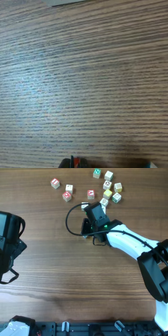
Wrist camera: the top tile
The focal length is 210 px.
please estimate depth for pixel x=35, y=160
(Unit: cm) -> about 13.6 centimeters
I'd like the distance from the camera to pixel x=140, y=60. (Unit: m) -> about 0.119 meters
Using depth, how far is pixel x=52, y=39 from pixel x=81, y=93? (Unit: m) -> about 0.041 meters
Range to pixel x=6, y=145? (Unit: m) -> about 0.144 meters
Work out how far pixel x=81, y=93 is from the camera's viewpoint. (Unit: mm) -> about 128 millimeters
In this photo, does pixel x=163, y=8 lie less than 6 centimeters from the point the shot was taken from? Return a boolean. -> false
